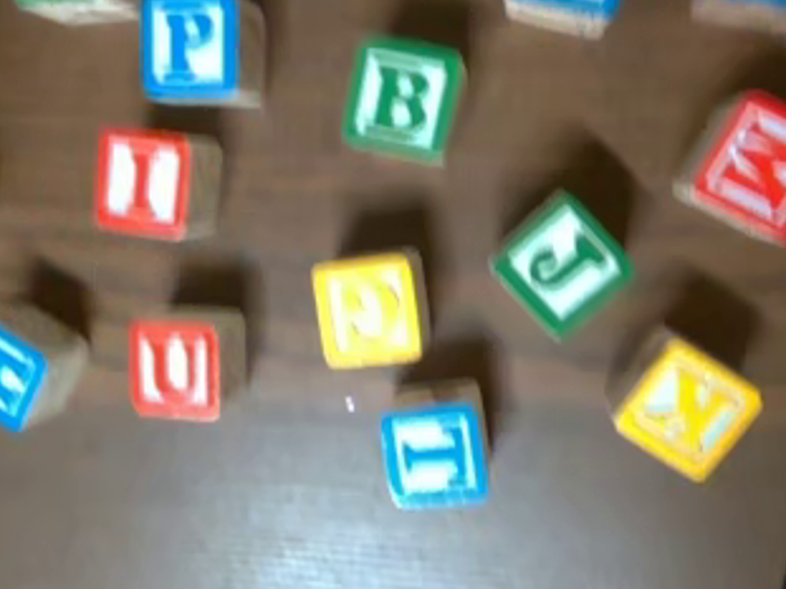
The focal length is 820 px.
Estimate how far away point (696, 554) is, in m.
0.272
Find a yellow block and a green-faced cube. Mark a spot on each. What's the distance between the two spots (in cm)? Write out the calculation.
Yellow block: pixel (691, 405), depth: about 23.4 cm
Green-faced cube: pixel (562, 266), depth: about 23.5 cm
Offset across the image: about 5.4 cm
Depth offset = 23.5 - 23.4 = 0.1 cm
Total distance = sqrt(offset across the image^2 + depth offset^2) = sqrt(5.4^2 + 0.1^2) = 5.4 cm
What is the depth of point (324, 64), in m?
0.268
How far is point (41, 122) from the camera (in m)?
0.293
